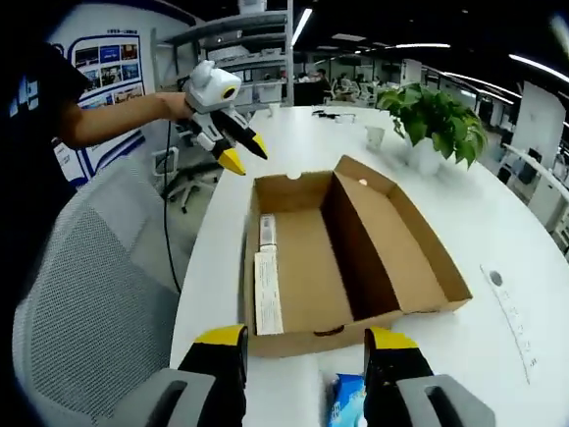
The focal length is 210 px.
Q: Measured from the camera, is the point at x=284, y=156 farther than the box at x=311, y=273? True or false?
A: True
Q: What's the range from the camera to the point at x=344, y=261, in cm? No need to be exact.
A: 32 cm
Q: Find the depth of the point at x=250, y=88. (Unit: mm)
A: 2014 mm
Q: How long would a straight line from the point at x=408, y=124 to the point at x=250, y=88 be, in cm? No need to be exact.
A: 204 cm
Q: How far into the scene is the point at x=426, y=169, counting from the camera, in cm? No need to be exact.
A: 56 cm
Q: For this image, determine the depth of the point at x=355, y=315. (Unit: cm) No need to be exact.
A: 25 cm
